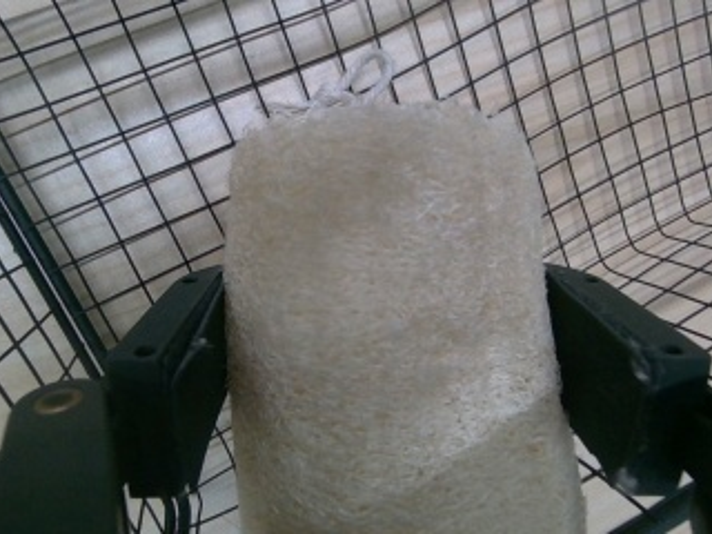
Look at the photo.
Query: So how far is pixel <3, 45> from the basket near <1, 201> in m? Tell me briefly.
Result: Straight-line distance, pixel <3, 45> to the basket near <1, 201>: 0.038 meters.
